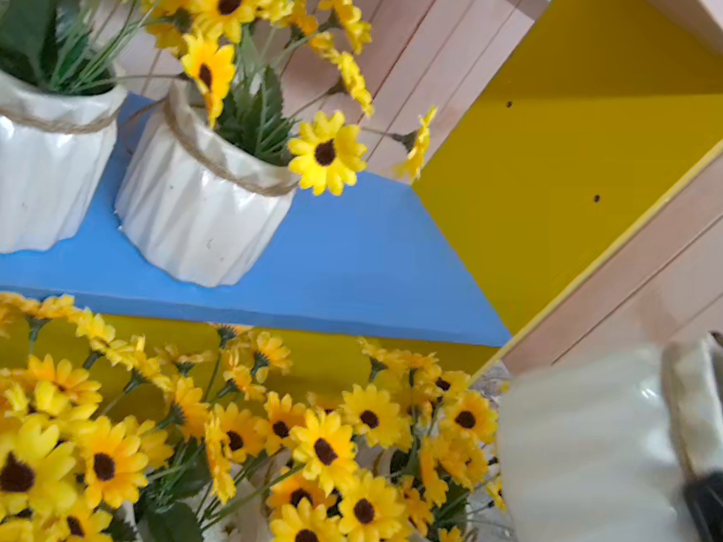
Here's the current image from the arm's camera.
The z-distance from the camera to pixel (94, 177) is 267 mm.
Pixel (415, 222) is farther from the camera than pixel (360, 266) by 119 mm.
Judging by eye, pixel (620, 11) is 494 mm from the camera.
Out of pixel (352, 301) and pixel (362, 228), the one further from the camera is pixel (362, 228).
The distance from the camera to pixel (586, 181) comes out to 501 mm.
A straight line from pixel (94, 177) to pixel (362, 228) would be 259 mm long.
